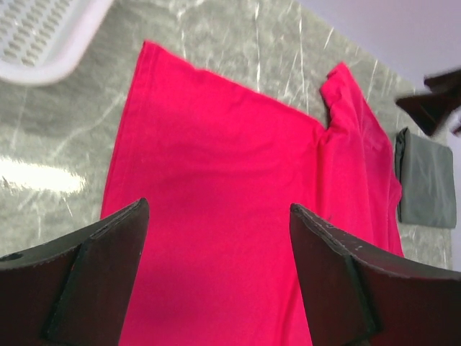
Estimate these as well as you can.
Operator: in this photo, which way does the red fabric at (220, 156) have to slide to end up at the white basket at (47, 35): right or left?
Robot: left
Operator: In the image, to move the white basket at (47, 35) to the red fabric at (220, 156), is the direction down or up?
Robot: down
